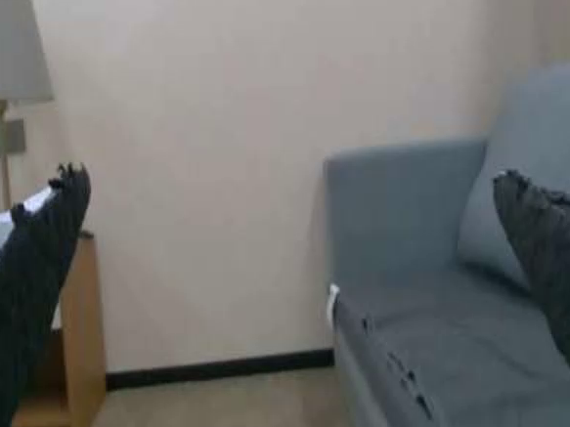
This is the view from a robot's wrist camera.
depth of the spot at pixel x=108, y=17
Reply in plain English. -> From the viewpoint of this photo, the spot at pixel x=108, y=17 is 1.58 m away.
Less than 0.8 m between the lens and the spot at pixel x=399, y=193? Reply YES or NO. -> NO
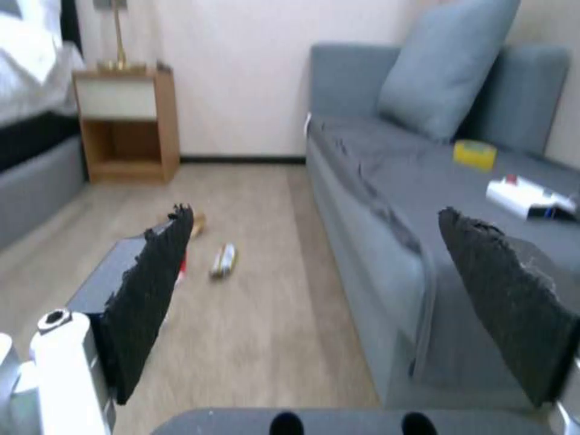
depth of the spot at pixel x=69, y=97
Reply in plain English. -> From the viewpoint of this photo, the spot at pixel x=69, y=97 is 1.45 m away.
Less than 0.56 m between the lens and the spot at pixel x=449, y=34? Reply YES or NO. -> NO
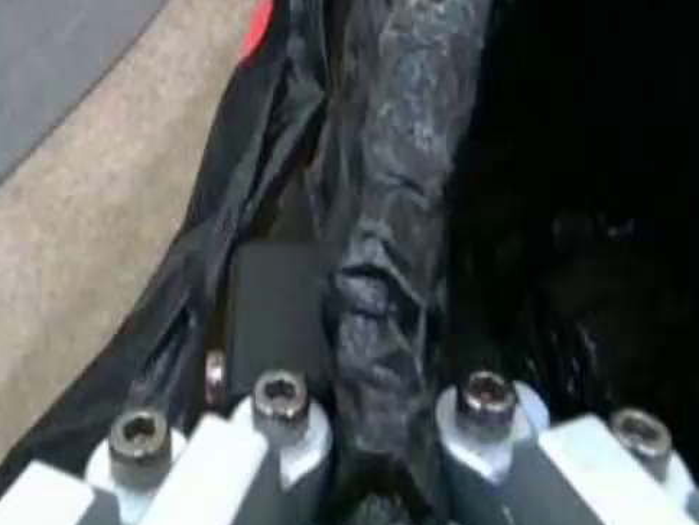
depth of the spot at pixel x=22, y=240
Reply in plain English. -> From the viewpoint of this photo, the spot at pixel x=22, y=240 is 0.54 m away.
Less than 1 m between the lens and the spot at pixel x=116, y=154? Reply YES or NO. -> YES
